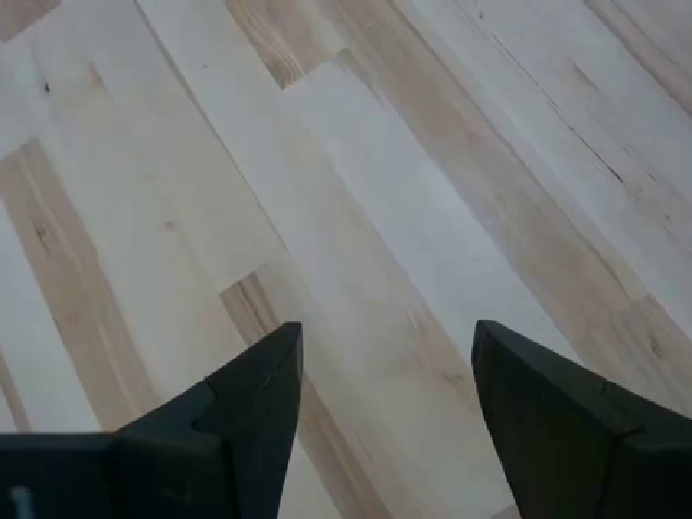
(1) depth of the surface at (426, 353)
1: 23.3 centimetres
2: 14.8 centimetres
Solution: 1: 23.3 centimetres
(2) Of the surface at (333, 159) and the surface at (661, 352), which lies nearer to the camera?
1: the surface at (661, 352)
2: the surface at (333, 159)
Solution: 1: the surface at (661, 352)
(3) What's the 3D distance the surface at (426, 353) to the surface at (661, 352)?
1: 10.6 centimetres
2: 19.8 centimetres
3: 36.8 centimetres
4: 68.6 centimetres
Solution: 1: 10.6 centimetres
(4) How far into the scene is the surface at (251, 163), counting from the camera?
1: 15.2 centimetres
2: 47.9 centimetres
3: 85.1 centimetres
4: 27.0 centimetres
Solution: 4: 27.0 centimetres
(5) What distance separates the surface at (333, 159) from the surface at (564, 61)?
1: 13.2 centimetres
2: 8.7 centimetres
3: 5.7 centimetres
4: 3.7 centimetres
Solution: 1: 13.2 centimetres
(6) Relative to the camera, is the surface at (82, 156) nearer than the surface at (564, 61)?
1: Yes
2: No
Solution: 2: No
